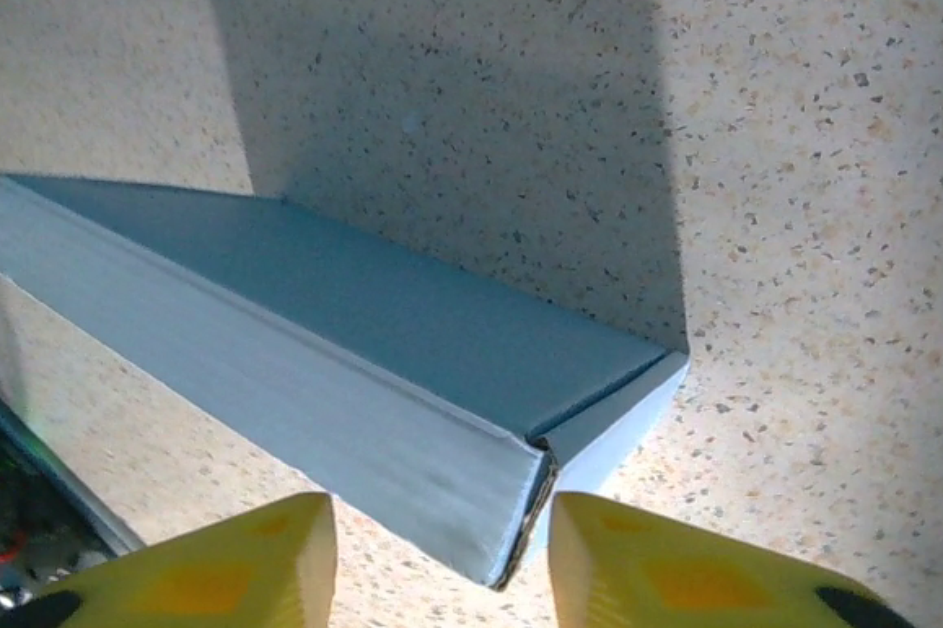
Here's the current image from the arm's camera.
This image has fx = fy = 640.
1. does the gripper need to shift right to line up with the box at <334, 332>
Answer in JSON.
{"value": false}
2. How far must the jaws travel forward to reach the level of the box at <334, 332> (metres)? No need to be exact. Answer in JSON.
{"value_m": 0.05}
